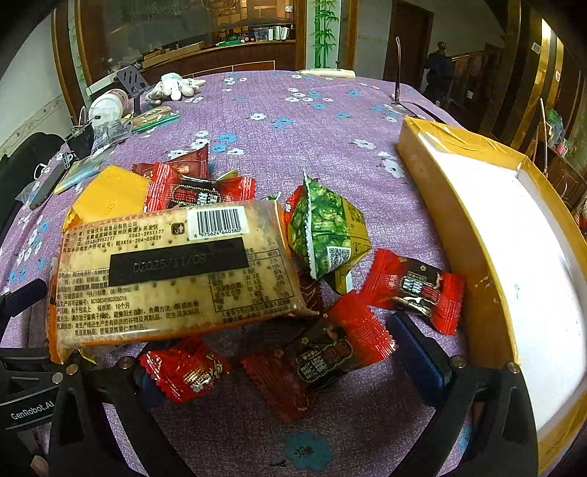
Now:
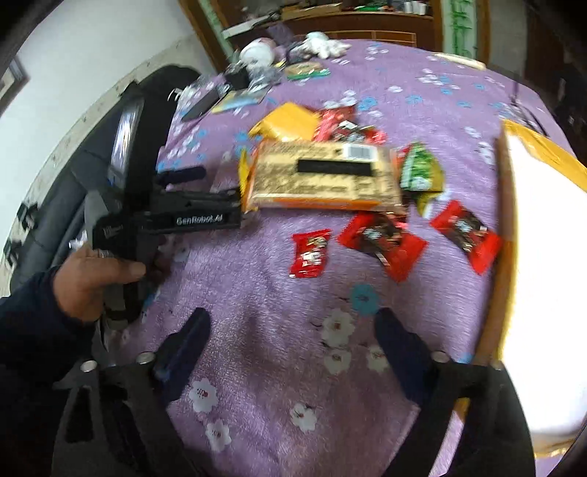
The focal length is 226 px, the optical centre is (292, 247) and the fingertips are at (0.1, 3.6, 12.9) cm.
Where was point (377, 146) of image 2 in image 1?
[245, 204]
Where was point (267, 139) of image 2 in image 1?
[75, 226]
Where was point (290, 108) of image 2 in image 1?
[108, 177]
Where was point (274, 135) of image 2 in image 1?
[86, 221]
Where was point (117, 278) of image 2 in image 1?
out of view
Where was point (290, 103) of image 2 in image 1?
[110, 169]
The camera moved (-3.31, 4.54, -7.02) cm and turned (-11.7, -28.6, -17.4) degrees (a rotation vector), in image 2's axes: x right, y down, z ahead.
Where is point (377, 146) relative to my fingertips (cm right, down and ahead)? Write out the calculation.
Match in image 1: (245, 204)
Lens distortion: too large to triangulate
Estimated depth ~ 16.8 cm
Right of the camera ~ 7.2 cm
Down from the camera ~ -8.5 cm
Offset = (right, down, depth) - fingertips = (7.2, -8.5, 16.8) - (0.1, 3.6, 12.9) = (7.1, -12.1, 3.9) cm
Between the fingers? no
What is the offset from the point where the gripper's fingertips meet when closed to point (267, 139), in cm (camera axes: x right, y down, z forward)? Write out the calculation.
Match in image 1: (75, 226)
Lens distortion: too large to triangulate
Estimated depth ~ 20.5 cm
Right of the camera ~ -2.5 cm
Down from the camera ~ -10.7 cm
Offset = (right, down, depth) - fingertips = (-2.5, -10.7, 20.5) - (0.1, 3.6, 12.9) = (-2.6, -14.3, 7.6) cm
Between the fingers? no
